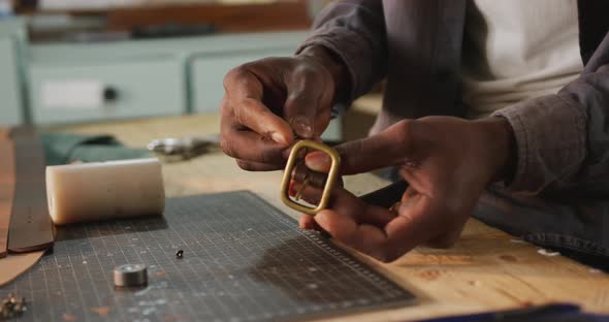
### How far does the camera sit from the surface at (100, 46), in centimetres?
269.7 cm

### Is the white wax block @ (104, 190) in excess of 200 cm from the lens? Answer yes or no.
No

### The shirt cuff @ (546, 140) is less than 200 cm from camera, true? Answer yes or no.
Yes

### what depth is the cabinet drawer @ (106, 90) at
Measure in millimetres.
2681 mm

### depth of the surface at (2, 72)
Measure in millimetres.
2623 mm

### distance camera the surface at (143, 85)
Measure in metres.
2.738 m

